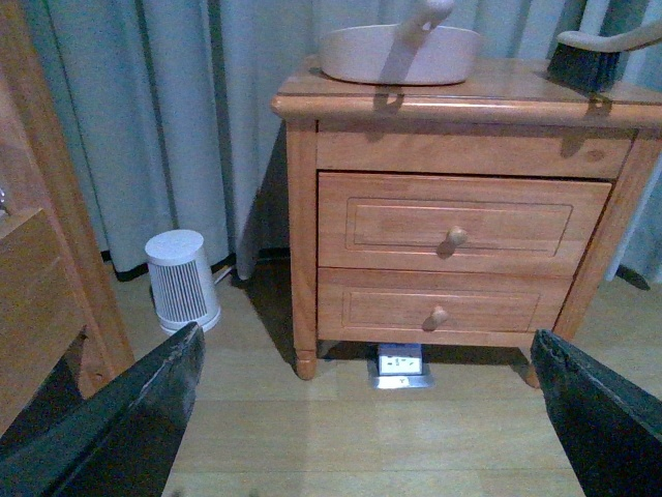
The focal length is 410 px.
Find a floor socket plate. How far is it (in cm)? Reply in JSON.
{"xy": [400, 366], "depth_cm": 73.1}
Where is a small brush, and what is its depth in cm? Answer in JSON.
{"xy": [601, 54], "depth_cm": 51.1}
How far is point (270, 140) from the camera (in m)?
0.856
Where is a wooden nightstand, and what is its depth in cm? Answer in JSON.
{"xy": [456, 223], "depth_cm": 55.6}
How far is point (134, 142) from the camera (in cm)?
81.7
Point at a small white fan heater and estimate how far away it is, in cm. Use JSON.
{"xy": [181, 278], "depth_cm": 78.8}
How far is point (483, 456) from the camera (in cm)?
62.2
